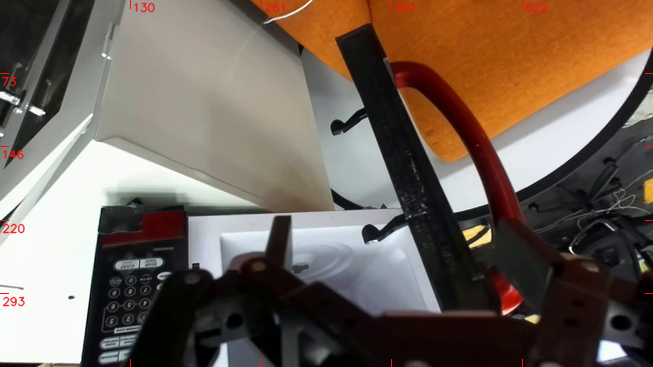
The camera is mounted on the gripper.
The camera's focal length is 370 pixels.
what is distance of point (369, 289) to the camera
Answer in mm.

685 millimetres

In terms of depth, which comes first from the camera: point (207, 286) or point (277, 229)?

point (207, 286)

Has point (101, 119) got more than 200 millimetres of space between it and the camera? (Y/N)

Y

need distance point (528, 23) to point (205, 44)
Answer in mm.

673 millimetres

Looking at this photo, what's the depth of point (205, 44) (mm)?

684 millimetres

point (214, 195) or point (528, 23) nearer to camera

point (214, 195)

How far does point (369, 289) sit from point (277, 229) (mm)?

576 millimetres

